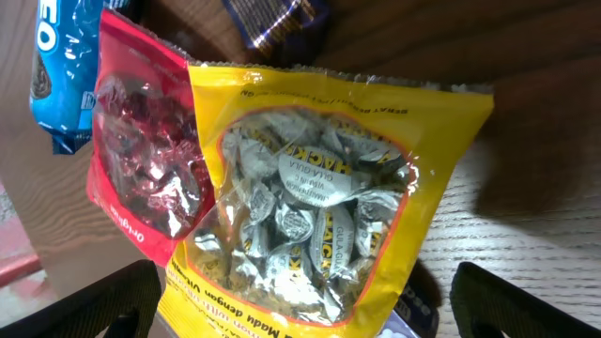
Does a push to the right in the image carry the blue pack at (x=66, y=51) toward or away from the yellow packet at (x=332, y=150)?
Answer: toward
Are both of these false from the camera's view: 'the blue pack at (x=66, y=51) is left of the gripper' and 'the gripper is right of the blue pack at (x=66, y=51)'?
Answer: no
Does the yellow packet at (x=332, y=150) fall short of being as close to the camera as the blue pack at (x=66, y=51)?
Answer: no
